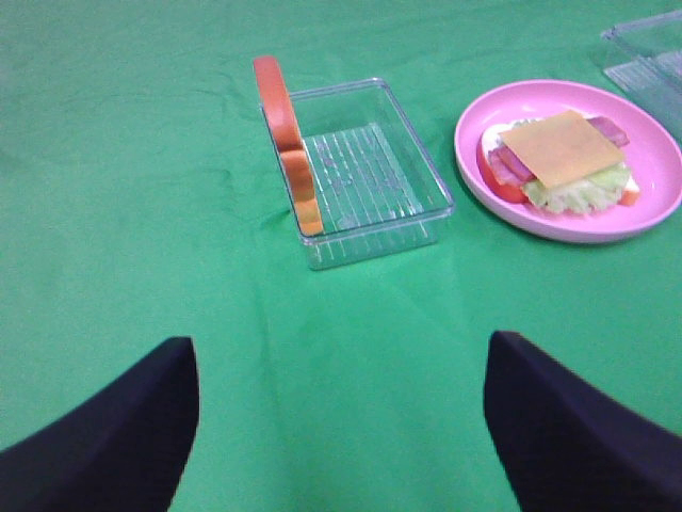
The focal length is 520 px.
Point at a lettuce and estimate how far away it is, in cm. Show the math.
Position in the image: (588, 194)
Endpoints: (531, 202), (625, 184)
Span in pixels = sqrt((625 - 531)**2 + (202 - 184)**2) = 96 px
Real span ~ 8.8 cm
Depth = focal length * real span / span in pixels = 520 * 8.8 / 96 = 47.7 cm
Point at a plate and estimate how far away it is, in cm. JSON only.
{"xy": [652, 152], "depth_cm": 51.9}
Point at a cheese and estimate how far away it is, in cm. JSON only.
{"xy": [562, 148], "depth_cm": 49.5}
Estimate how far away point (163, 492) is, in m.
0.100
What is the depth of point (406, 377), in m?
0.391
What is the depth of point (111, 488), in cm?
7.8
